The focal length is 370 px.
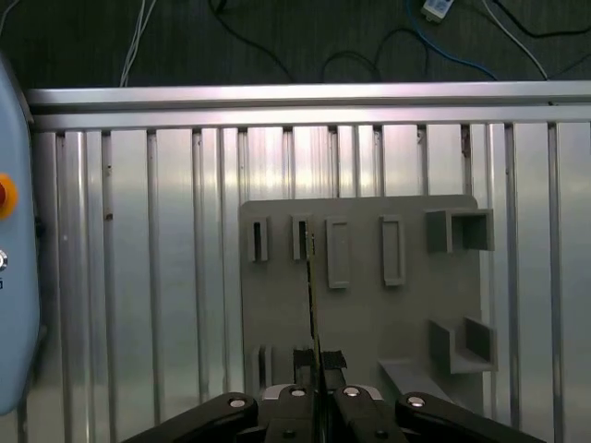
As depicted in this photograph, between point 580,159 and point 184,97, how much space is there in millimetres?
358

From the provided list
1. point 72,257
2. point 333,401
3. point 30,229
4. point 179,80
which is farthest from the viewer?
point 179,80

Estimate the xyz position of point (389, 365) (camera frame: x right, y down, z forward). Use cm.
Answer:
(8.1, 11.7, 30.9)

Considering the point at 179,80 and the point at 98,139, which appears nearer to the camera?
the point at 98,139

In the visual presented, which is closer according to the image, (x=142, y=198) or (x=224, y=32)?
(x=142, y=198)

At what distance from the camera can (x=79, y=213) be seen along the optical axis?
12.43 inches

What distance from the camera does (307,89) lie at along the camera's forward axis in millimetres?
319

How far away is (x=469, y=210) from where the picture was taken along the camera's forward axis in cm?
27.8

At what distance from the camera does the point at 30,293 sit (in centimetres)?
27.9

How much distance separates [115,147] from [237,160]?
10.7cm

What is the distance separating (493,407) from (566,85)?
0.971ft

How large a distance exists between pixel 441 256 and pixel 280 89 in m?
0.202

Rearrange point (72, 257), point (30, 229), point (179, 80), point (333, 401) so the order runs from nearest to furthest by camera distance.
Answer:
point (333, 401) → point (30, 229) → point (72, 257) → point (179, 80)

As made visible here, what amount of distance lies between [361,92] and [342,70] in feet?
3.040

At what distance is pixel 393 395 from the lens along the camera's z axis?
312 mm

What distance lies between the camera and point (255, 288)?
31.3cm

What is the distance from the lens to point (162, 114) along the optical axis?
317 millimetres

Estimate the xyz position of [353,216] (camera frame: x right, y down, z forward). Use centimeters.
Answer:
(5.1, -0.9, 31.3)

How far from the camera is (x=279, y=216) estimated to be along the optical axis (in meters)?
0.312

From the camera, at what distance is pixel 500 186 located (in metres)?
0.325

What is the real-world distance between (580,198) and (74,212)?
1.477 feet

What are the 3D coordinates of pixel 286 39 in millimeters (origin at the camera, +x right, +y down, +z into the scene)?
(-23, -596, 1154)

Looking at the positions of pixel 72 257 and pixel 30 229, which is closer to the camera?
pixel 30 229
